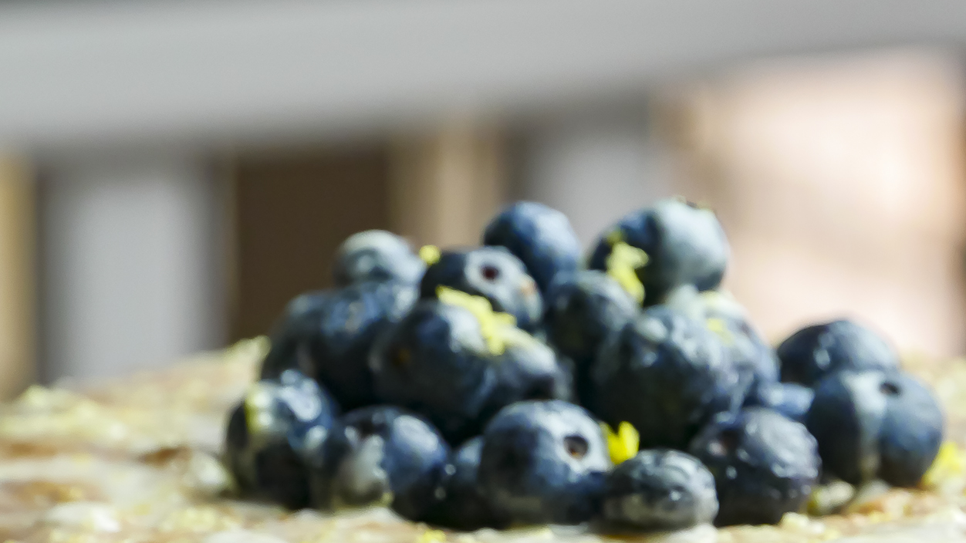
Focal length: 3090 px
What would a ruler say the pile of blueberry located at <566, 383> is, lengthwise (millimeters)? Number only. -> 80
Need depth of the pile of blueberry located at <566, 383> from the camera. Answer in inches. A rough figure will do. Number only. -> 15
